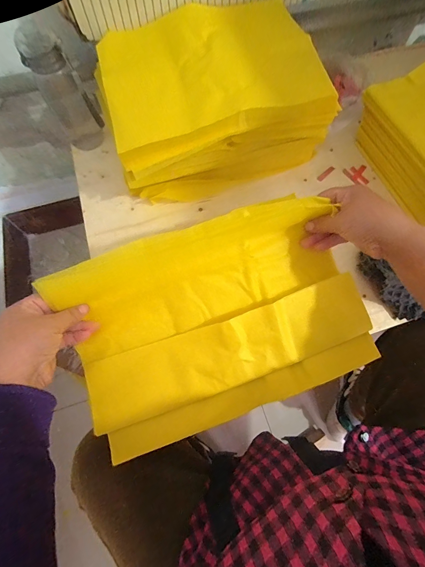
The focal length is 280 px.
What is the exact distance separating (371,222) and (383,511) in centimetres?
25.7

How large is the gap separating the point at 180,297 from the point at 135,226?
23.1 cm

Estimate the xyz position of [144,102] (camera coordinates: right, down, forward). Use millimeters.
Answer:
(-107, -287, 446)

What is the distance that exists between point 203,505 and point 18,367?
0.288 meters

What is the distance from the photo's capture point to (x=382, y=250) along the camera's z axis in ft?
1.003

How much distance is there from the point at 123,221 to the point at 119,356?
0.279m

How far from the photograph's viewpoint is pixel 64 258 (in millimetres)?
954

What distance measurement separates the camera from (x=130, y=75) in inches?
18.27

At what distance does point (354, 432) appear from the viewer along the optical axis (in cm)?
36.0

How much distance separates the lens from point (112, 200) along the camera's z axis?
21.21 inches

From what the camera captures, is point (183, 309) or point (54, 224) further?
point (54, 224)

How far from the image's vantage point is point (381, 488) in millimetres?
215

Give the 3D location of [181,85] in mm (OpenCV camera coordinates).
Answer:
(-49, -315, 447)

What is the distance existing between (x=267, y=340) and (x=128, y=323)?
17.4cm

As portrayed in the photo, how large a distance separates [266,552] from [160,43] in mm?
682

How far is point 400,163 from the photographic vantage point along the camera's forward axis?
1.589 ft

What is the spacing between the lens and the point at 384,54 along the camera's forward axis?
0.690 metres

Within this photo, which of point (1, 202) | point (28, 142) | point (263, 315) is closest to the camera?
point (263, 315)

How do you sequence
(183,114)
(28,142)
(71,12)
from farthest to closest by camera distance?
1. (28,142)
2. (71,12)
3. (183,114)

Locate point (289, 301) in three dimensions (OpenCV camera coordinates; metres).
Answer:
(0.096, 0.023, 0.339)

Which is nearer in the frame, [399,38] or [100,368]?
[100,368]

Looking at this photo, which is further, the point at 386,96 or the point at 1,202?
the point at 1,202

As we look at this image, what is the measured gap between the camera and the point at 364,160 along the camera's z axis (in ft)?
1.847
